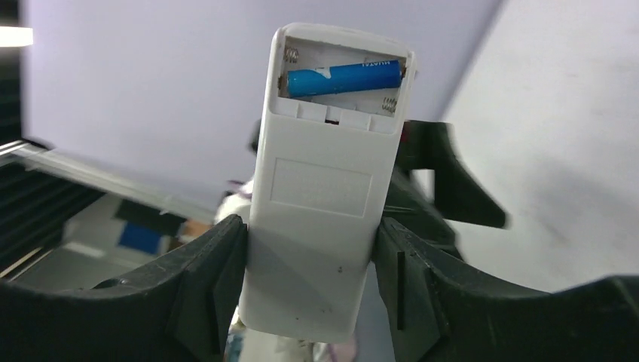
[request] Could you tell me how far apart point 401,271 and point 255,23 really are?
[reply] About 67.9 cm.
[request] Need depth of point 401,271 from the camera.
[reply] About 10.7 cm.
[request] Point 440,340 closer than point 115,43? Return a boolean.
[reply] True
